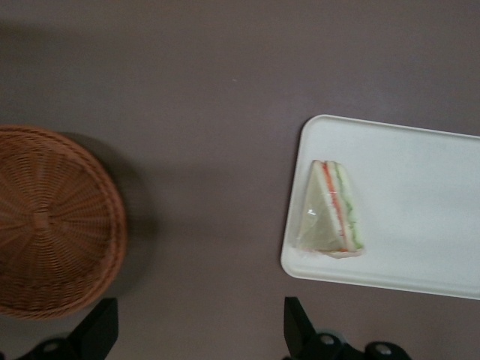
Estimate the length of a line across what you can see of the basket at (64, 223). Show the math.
Real size: about 26.1 cm
Edges: (63, 136), (63, 315)
Apparent size = 315 - 136 = 179 px
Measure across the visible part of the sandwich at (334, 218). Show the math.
Real size: about 13.9 cm
Edges: (328, 254), (343, 167)
Apparent size = sqrt((343 - 328)^2 + (254 - 167)^2) = 88 px
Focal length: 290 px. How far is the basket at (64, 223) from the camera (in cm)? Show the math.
Depth = focal length * real size / apparent size = 290 * 26.1 / 179 = 42.3 cm
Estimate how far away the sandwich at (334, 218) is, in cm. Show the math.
Depth = focal length * real size / apparent size = 290 * 13.9 / 88 = 45.8 cm
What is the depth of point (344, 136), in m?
0.46
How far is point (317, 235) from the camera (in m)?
0.46
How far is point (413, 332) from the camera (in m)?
0.50
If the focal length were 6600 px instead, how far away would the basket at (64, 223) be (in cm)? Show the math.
Depth = focal length * real size / apparent size = 6600 * 26.1 / 179 = 962.3 cm
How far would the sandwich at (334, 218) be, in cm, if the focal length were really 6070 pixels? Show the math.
Depth = focal length * real size / apparent size = 6070 * 13.9 / 88 = 958.8 cm
